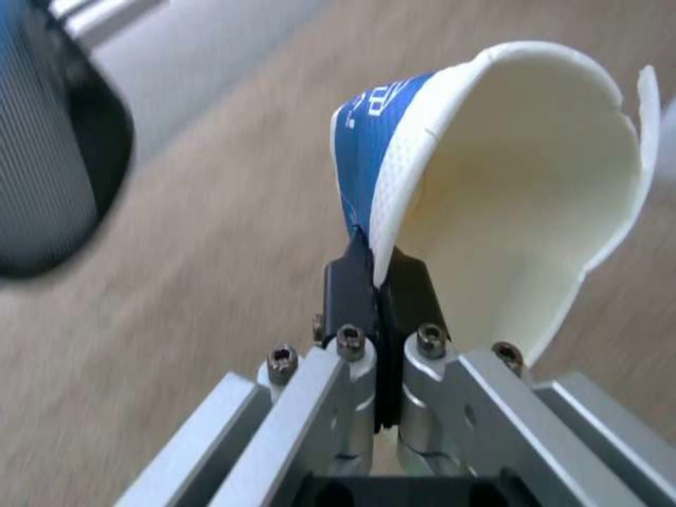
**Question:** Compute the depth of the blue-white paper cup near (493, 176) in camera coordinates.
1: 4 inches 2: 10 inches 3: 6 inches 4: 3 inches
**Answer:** 3

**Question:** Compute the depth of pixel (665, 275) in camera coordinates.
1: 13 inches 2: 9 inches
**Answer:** 2

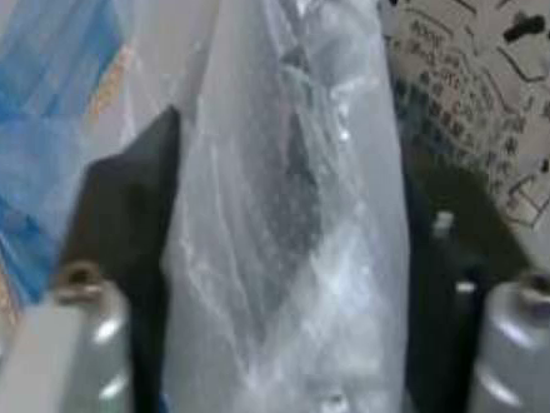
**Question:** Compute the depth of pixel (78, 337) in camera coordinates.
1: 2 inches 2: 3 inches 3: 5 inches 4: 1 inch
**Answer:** 2

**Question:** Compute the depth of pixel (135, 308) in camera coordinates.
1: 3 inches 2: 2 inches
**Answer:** 1

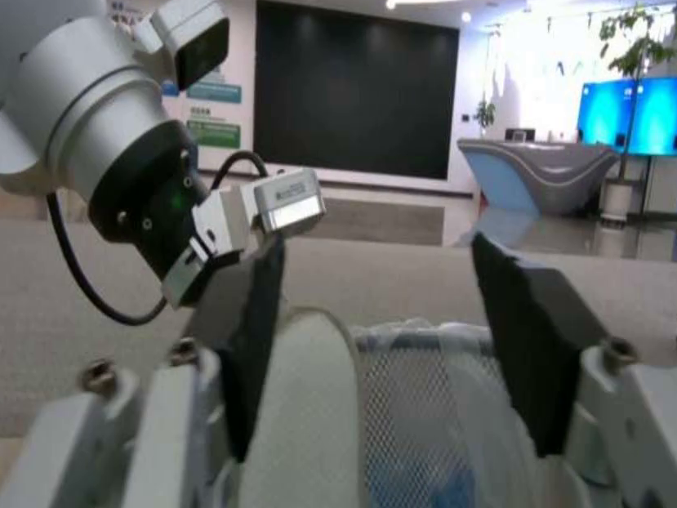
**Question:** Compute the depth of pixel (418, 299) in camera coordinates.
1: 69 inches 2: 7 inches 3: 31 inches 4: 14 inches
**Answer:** 1

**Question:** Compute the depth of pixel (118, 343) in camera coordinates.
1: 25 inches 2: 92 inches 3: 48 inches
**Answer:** 3

